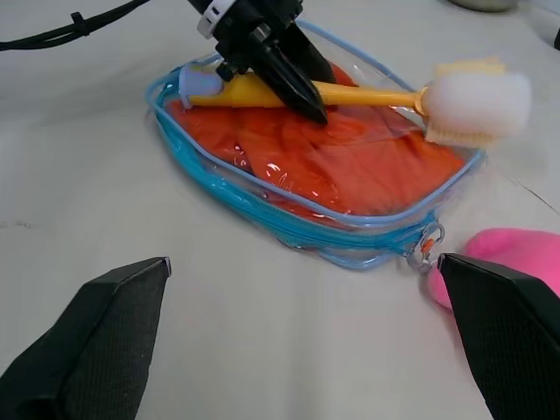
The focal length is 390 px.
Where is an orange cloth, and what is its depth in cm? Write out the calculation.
Pixel: (369, 163)
Edges: (216, 156), (463, 163)
Span in pixels = √((463 − 216)² + (163 − 156)²) = 247 px
Physical span ≈ 18.3 cm
Depth = focal length × physical span / span in pixels = 390 × 18.3 / 247 = 28.9 cm
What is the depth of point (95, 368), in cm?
6.3
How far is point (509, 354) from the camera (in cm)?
7.2
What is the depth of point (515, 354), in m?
0.070
